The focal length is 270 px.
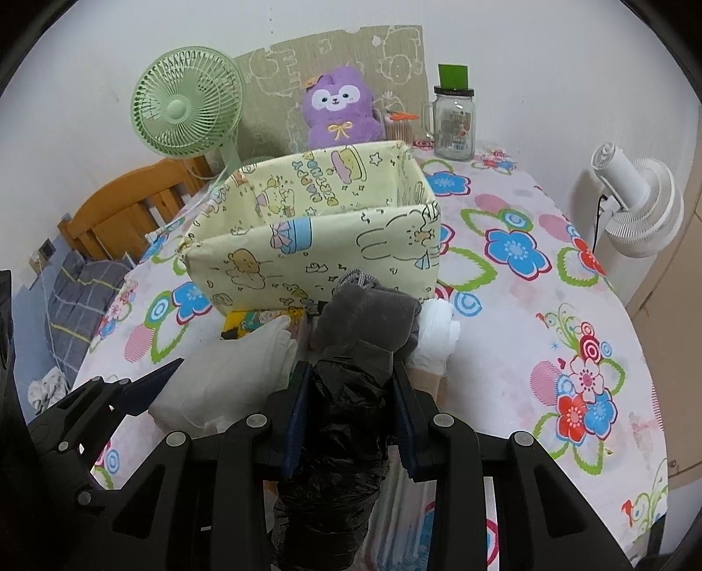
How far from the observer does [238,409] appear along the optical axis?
10.7cm

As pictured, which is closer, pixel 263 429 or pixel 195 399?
pixel 263 429

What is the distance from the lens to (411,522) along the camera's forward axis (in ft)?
0.40

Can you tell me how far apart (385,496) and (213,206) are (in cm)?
27.7

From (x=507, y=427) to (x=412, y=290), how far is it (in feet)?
0.42

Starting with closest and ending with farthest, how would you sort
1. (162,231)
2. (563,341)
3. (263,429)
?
(263,429), (563,341), (162,231)

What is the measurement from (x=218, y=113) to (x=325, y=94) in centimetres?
20.2

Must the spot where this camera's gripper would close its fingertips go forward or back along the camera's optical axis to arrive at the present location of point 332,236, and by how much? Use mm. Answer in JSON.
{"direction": "forward", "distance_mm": 37}

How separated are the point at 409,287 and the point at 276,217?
0.20 metres

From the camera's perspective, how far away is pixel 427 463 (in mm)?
63

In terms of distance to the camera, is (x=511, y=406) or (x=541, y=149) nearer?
(x=511, y=406)

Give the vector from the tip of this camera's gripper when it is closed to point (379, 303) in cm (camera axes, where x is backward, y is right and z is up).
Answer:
(-3.4, 1.7, 3.5)

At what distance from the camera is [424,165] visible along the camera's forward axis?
41.8cm

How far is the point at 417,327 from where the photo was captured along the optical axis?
0.616 feet

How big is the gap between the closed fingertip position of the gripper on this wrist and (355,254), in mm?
84

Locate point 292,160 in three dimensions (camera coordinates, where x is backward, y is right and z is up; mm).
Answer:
(-266, -63, 155)

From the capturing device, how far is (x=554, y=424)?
14.0 centimetres

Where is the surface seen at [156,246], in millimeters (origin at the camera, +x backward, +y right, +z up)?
(-409, -364, 103)

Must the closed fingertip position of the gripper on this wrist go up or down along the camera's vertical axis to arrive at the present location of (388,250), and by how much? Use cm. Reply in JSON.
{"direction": "up", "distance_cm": 7.0}

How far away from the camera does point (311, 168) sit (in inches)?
10.75

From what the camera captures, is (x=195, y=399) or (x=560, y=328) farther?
(x=560, y=328)

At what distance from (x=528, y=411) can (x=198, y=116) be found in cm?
55.0

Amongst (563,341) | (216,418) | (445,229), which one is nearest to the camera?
(216,418)

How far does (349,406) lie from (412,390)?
2.4 centimetres

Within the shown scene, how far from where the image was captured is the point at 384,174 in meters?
0.28

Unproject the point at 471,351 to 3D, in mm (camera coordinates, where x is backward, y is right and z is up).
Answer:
(-193, 96, -39)

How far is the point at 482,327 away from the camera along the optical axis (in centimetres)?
20.4
